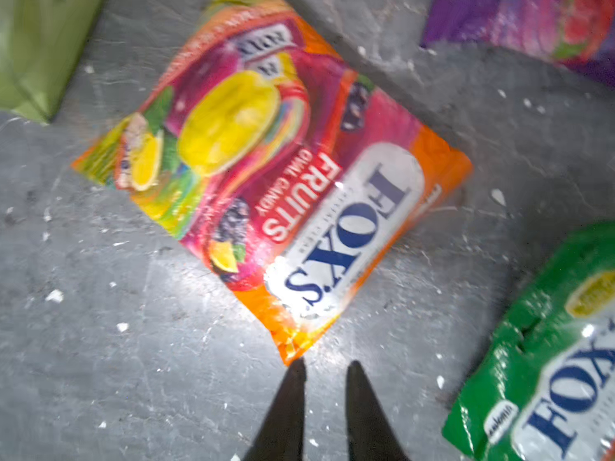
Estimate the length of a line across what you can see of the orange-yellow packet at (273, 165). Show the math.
Actual size ≈ 13.4 cm
Opposite edges: (167, 69), (378, 261)
Apparent size = √((378 − 167)² + (261 − 69)²) = 285 px
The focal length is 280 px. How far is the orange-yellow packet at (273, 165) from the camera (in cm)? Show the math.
Distance = focal length × actual size ÷ apparent size = 280 × 13.4 ÷ 285 = 13.2 cm
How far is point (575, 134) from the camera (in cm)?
14.2
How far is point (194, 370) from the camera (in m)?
0.182
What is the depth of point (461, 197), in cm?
15.1
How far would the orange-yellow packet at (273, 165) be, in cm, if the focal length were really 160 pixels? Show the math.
Distance = focal length × actual size ÷ apparent size = 160 × 13.4 ÷ 285 = 7.5 cm
